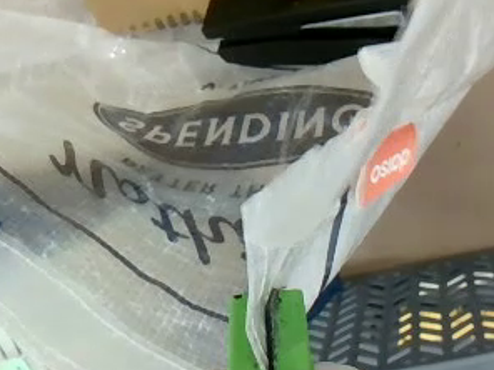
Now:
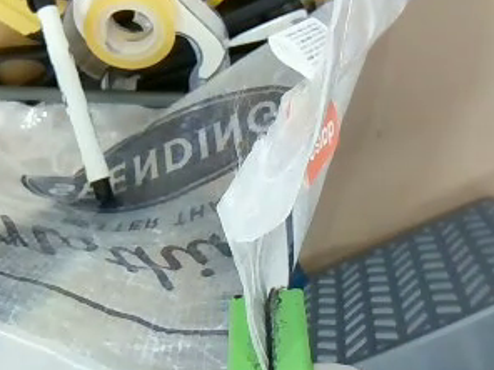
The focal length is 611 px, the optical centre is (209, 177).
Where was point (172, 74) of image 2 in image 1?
[268, 43]
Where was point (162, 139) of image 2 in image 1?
[245, 110]
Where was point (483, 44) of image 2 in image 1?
out of view
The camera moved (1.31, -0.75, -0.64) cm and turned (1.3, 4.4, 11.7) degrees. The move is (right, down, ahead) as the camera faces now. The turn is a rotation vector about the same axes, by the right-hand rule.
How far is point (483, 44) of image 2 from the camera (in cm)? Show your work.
Same point in image 1: out of view, so can't triangulate
Depth by eye ≈ 35.6 cm
